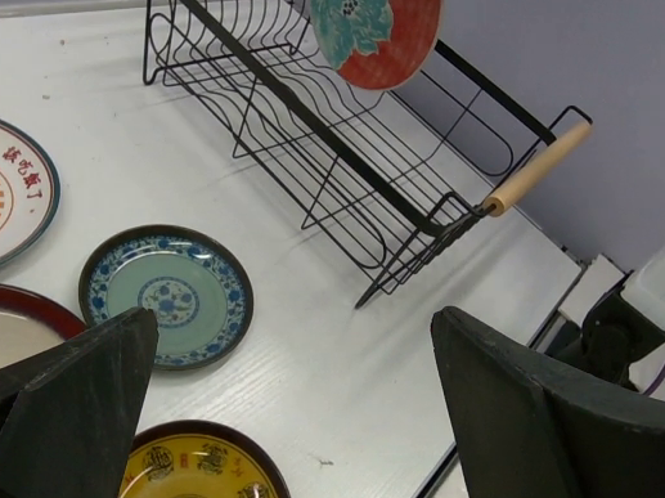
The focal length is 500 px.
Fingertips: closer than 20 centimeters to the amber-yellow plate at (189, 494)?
no
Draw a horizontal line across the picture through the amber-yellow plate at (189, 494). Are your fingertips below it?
no
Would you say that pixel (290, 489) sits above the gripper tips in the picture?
no
